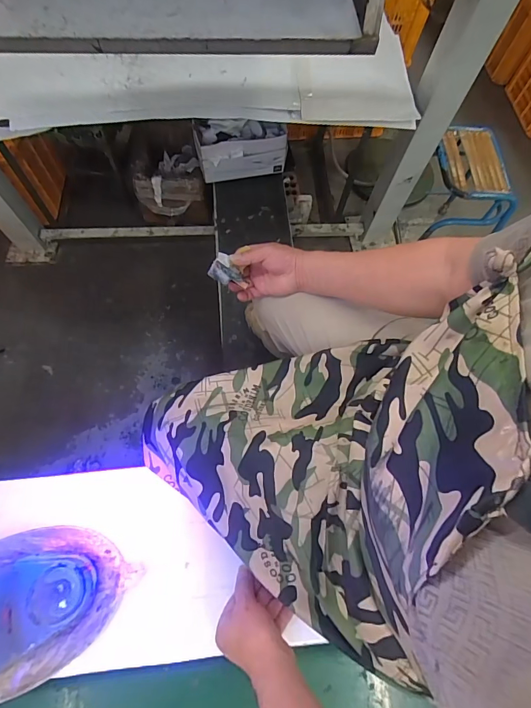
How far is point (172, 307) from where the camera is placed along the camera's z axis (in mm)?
1624

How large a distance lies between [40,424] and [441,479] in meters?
1.530

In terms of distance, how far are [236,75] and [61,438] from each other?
1333 mm

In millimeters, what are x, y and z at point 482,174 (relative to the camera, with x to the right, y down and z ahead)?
(782, -655, 1367)

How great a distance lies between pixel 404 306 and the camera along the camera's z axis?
507 millimetres

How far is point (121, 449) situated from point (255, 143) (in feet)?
3.820

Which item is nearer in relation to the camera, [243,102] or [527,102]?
[243,102]

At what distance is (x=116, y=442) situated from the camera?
144.3 cm

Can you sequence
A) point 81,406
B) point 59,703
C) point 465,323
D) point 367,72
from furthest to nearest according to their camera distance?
point 81,406 → point 367,72 → point 59,703 → point 465,323

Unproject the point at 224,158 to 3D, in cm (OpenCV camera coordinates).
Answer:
(-14.2, -67.9, 127.8)

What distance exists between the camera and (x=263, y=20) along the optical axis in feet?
2.380

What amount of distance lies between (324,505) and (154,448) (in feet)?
0.919

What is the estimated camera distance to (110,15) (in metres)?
0.721

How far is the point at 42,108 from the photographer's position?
0.918m

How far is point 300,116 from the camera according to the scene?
3.285ft

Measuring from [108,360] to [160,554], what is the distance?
1.098 metres

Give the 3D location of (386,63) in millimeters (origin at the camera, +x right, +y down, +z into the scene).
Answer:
(380, -917, 1143)

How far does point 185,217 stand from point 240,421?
52.88 inches

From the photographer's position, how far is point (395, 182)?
4.514ft

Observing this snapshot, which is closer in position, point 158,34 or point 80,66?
point 158,34

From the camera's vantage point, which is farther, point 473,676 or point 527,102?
point 527,102

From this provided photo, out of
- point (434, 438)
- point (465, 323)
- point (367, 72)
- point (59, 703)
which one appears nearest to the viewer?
point (434, 438)

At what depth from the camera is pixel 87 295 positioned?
5.372ft
